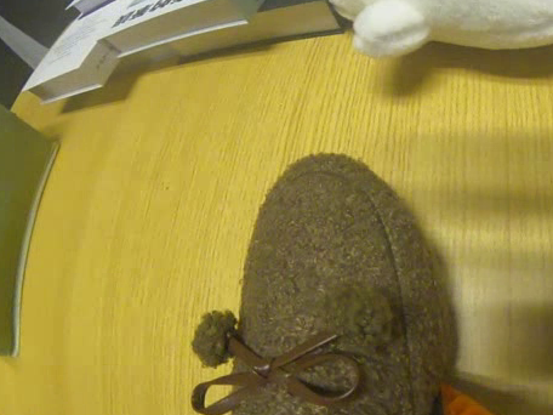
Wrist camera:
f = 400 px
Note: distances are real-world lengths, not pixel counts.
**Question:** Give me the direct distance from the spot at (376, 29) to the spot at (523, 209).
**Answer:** 12.7 cm.

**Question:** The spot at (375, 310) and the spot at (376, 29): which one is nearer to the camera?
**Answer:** The spot at (375, 310).

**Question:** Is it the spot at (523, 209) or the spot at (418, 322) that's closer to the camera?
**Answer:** The spot at (418, 322).

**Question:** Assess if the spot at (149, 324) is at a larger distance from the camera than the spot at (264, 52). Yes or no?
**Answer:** No.

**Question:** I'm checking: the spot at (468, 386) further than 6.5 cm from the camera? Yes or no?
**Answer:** Yes.

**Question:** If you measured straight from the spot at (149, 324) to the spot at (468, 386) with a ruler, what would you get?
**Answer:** 20.7 cm.

